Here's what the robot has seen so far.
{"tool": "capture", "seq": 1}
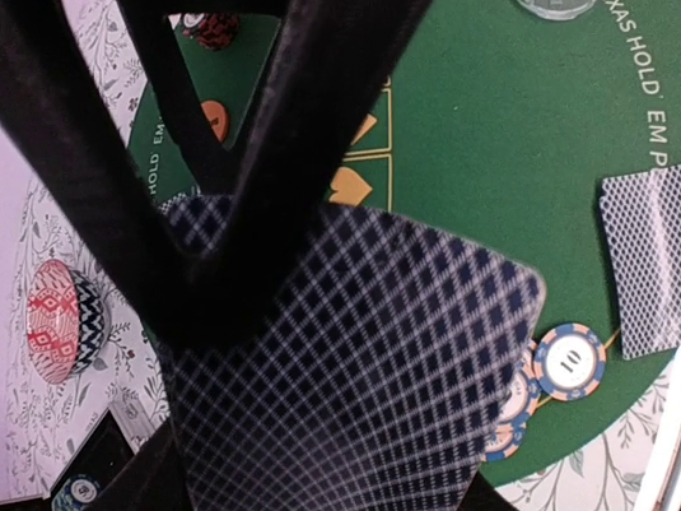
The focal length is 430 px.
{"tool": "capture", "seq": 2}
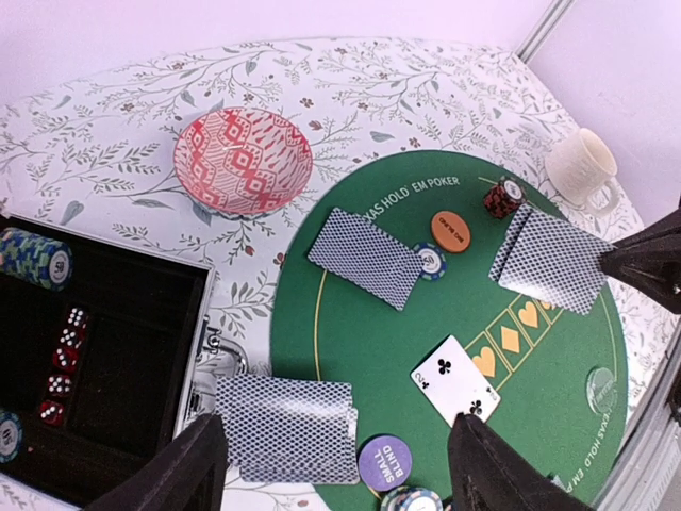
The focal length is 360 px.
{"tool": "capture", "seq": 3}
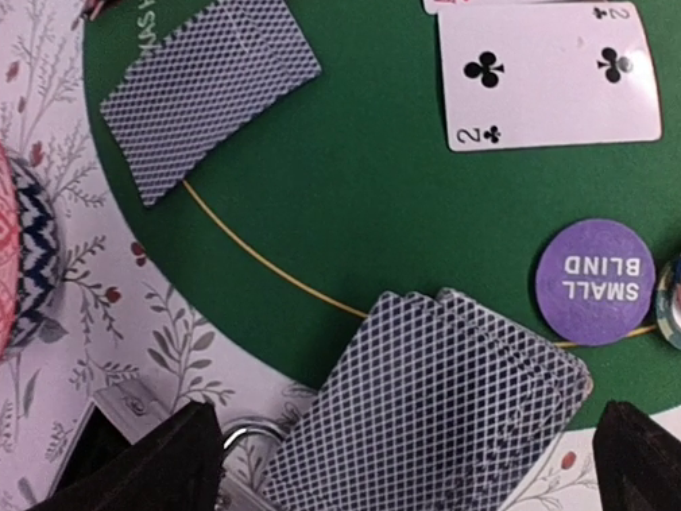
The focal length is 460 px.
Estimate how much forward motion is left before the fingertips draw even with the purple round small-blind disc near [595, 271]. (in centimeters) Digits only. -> 6.7
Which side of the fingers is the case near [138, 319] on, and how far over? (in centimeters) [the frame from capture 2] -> 15.0 to the left
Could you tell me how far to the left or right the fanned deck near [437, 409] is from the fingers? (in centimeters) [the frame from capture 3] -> 0.9 to the right
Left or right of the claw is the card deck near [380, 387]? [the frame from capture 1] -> right
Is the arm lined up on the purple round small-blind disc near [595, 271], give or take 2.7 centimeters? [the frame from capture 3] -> no
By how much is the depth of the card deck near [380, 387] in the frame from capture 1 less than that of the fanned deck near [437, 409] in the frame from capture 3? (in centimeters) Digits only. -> 8.4
